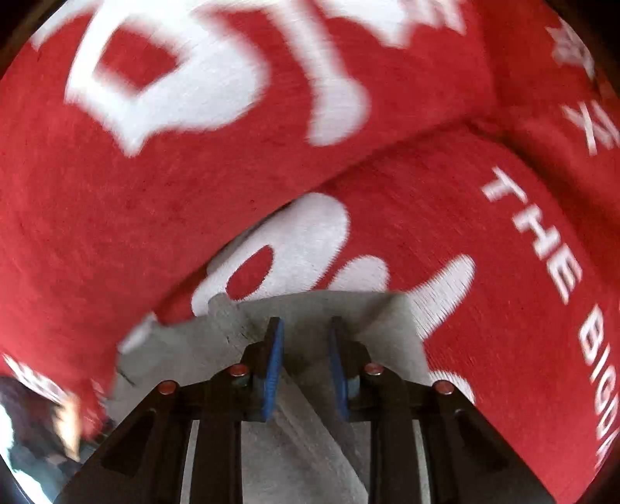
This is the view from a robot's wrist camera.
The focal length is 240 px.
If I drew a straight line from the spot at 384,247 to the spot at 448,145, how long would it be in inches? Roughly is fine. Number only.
4
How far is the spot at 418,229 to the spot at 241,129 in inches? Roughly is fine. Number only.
5
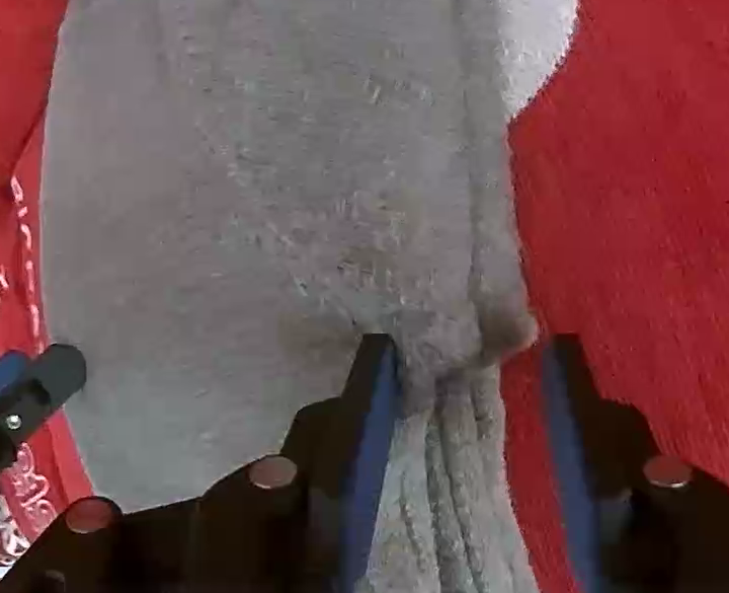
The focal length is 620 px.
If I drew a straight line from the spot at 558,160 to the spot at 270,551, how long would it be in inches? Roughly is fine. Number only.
4
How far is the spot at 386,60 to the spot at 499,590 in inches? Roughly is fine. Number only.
5
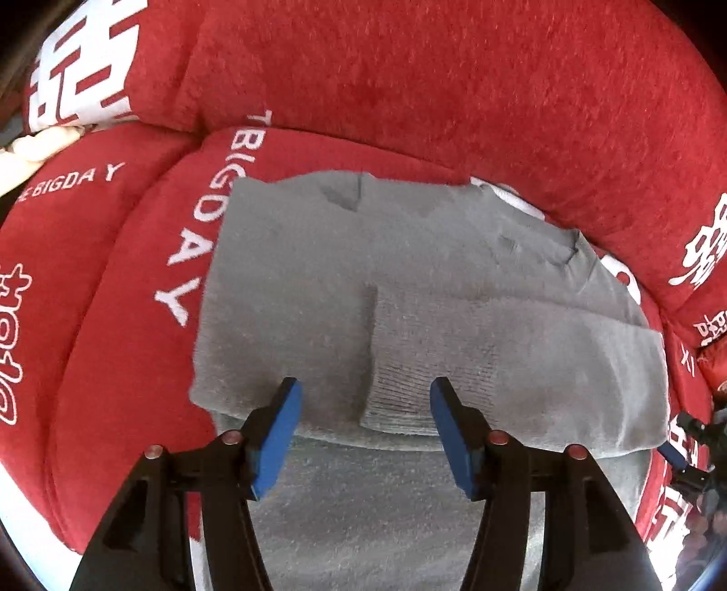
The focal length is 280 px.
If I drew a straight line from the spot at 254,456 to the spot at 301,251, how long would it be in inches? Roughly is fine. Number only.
5
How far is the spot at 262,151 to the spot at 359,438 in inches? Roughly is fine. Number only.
9
